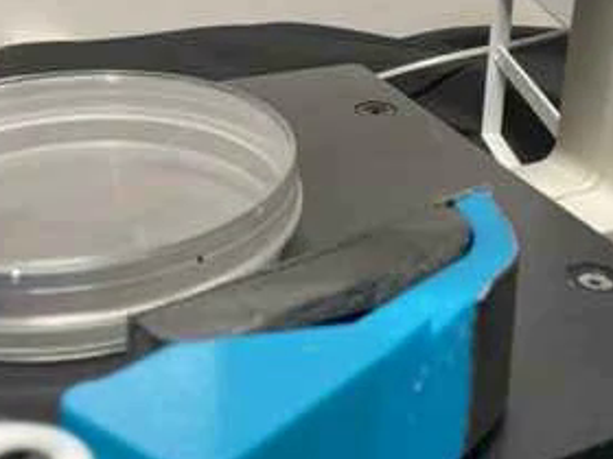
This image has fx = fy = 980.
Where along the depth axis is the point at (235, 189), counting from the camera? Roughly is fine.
201 millimeters

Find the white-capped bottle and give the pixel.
No white-capped bottle in view, so I can't say.

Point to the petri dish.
(73, 171)

